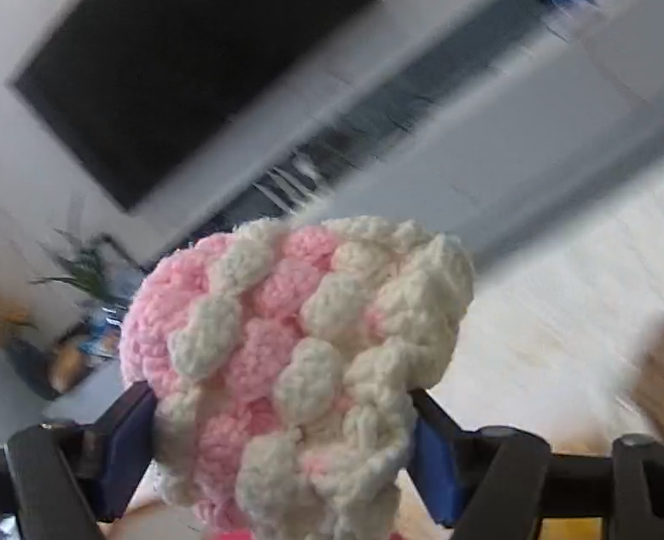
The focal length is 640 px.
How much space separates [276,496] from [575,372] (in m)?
0.46

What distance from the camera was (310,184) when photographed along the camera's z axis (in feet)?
6.99

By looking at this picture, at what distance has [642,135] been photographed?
5.103 feet

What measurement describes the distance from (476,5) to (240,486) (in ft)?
6.42

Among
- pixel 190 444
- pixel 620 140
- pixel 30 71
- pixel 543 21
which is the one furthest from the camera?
pixel 30 71

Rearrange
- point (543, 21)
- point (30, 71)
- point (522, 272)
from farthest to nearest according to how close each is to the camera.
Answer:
1. point (30, 71)
2. point (543, 21)
3. point (522, 272)

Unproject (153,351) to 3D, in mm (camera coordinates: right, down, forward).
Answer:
(-36, 17, 127)

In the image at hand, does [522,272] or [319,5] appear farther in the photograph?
[319,5]

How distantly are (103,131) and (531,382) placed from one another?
1947mm

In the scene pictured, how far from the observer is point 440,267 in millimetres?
127

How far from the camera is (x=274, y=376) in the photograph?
119mm

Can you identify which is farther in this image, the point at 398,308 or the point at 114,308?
the point at 114,308

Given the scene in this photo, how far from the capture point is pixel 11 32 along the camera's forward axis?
208.3 centimetres

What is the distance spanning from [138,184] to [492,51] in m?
1.30

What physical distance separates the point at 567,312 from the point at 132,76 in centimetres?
181.1

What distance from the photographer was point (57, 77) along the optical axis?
2043 millimetres

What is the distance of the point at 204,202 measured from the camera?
2315mm

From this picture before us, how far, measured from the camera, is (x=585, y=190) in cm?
157.7

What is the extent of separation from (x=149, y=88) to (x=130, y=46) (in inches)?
6.22

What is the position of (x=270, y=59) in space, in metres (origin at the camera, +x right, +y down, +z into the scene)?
(-0.184, -0.651, 1.908)

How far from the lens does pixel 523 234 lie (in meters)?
1.65

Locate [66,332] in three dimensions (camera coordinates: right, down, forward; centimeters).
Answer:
(-122.0, 29.7, 277.2)

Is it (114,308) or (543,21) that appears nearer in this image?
(543,21)
